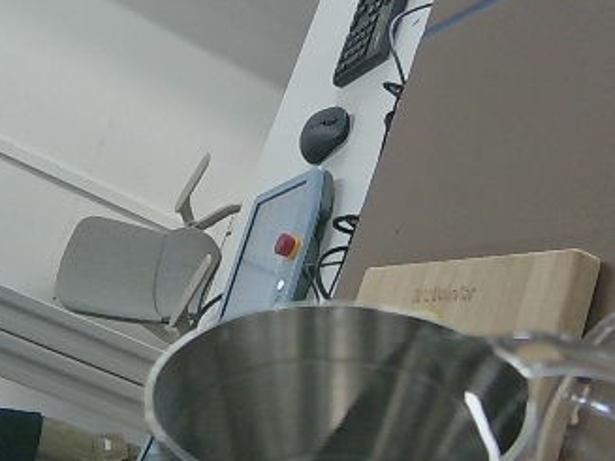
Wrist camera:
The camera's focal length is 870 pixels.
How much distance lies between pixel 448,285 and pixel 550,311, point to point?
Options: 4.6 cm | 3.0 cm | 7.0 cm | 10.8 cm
10.8 cm

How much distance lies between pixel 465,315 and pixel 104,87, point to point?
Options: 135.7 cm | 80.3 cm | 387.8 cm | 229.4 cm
229.4 cm

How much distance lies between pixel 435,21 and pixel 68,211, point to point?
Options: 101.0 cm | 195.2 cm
195.2 cm

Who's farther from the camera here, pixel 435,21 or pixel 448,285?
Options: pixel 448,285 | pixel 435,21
pixel 435,21

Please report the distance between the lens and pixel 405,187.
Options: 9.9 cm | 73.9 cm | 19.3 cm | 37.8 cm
73.9 cm

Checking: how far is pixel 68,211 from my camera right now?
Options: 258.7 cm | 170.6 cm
258.7 cm

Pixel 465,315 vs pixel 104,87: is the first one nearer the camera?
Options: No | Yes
Yes

